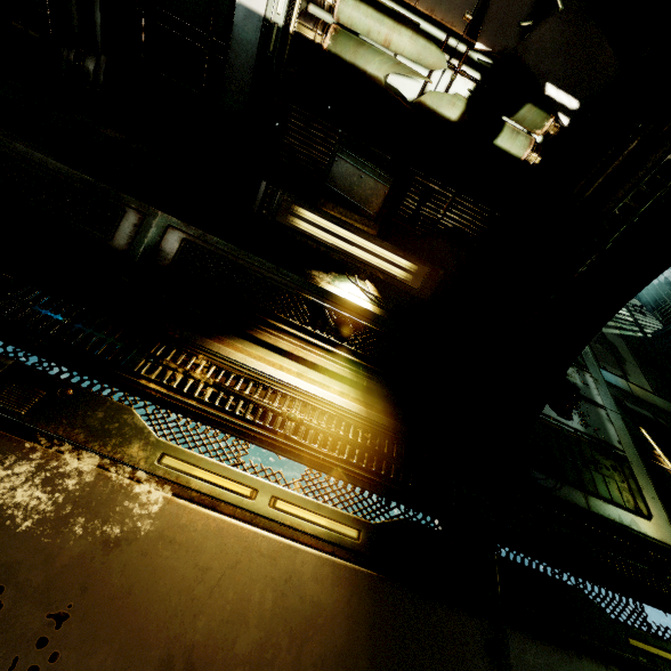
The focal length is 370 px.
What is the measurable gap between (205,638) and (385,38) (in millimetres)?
4960

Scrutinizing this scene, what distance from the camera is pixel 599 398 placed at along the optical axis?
16.1 ft

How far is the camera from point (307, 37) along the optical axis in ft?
12.5

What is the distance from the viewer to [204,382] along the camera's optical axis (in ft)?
9.20

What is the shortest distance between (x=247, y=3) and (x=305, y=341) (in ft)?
11.3

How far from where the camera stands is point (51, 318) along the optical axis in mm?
2696

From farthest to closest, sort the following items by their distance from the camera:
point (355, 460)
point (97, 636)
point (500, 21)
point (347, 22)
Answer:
point (347, 22) → point (500, 21) → point (355, 460) → point (97, 636)

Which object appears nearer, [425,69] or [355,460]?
[355,460]

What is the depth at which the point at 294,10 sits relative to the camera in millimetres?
3683

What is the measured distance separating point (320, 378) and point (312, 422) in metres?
0.49

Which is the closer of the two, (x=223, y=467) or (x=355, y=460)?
(x=223, y=467)

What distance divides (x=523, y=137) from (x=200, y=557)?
478 cm

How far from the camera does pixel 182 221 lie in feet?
11.0

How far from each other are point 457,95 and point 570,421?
390cm

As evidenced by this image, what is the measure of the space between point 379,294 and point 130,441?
246 centimetres

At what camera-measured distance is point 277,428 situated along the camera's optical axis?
109 inches

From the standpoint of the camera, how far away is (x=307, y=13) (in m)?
3.74

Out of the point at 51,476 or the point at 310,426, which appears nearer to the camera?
the point at 51,476

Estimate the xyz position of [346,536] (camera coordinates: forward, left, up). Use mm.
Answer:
(2389, -72, -1337)

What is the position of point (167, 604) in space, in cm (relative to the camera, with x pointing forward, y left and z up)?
(188, 87, -139)

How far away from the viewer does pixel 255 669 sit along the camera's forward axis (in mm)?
1828

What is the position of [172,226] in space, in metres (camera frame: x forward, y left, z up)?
(3.34, 1.46, 0.97)

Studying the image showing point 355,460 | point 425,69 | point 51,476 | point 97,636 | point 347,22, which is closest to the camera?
point 97,636
